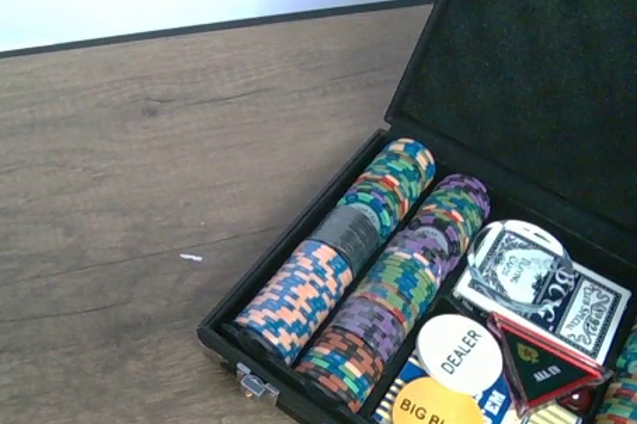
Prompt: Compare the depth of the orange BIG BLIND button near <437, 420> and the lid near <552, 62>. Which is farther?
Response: lid

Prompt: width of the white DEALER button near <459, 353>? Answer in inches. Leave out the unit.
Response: 1.8

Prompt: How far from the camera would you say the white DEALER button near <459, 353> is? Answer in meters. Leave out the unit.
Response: 0.301

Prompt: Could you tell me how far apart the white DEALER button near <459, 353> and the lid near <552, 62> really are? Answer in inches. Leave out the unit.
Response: 7.3

